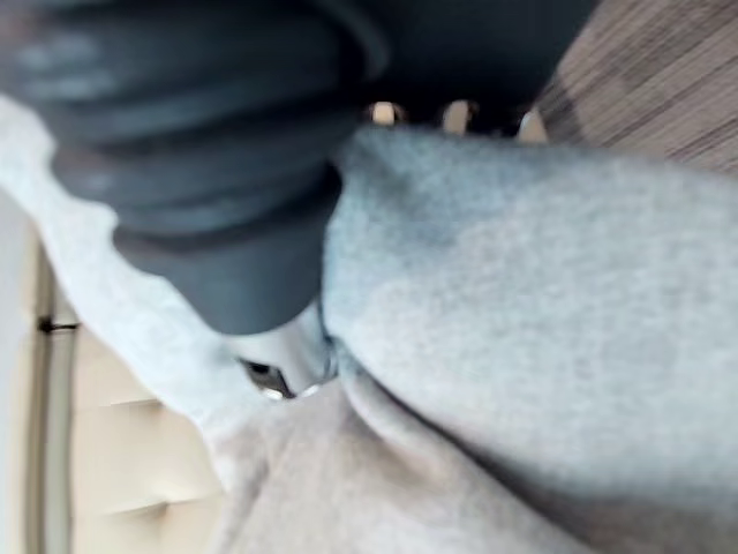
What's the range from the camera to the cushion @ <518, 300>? approximately 0.062 m
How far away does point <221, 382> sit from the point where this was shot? approximately 0.099 m
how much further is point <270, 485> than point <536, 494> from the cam approximately 0.026 m
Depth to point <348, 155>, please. approximately 0.067 m
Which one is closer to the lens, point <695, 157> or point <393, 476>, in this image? point <393, 476>
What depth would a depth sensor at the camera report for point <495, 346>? approximately 0.064 m
